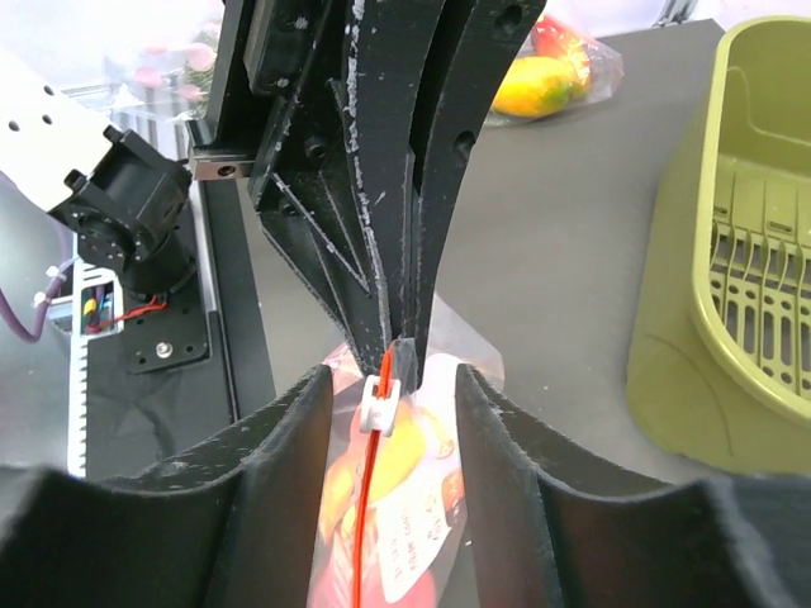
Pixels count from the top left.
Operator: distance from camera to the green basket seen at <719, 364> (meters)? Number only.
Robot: 0.27
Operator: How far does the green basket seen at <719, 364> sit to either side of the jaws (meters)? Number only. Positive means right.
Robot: 0.18
